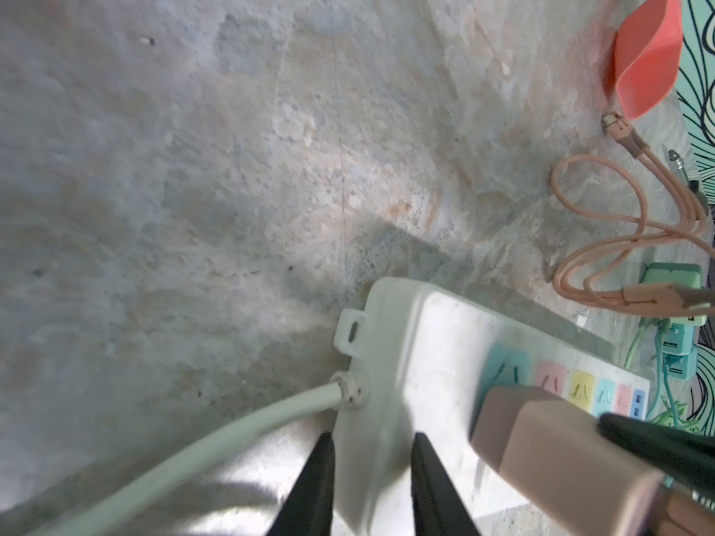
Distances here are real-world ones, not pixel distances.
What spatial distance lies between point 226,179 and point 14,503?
85 millimetres

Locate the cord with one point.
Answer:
(223, 441)

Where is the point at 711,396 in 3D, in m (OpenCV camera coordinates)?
(0.692, 0.234, 0.556)

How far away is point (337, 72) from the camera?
4.23 inches

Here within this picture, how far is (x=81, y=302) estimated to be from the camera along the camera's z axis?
0.073 meters

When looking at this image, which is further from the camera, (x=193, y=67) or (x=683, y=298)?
(x=683, y=298)

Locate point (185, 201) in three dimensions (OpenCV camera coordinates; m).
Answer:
(-0.047, -0.017, 0.084)

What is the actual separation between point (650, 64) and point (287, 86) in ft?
0.984

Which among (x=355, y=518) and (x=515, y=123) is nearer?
(x=355, y=518)

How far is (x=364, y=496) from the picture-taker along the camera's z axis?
8.7 centimetres

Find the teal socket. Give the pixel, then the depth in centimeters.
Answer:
(506, 366), 12.1 centimeters

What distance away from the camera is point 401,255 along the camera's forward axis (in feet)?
0.419

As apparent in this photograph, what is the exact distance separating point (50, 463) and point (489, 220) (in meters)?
0.182

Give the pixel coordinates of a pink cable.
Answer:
(654, 298)

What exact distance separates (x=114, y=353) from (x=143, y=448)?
2.5cm

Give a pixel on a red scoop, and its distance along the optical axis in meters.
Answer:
(645, 60), 0.229 meters

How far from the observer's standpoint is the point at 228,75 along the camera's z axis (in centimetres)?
8.9

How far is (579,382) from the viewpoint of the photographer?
16.6 centimetres

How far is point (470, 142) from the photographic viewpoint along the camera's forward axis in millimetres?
149

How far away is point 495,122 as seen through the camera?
0.160m

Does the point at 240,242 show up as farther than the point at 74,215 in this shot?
Yes
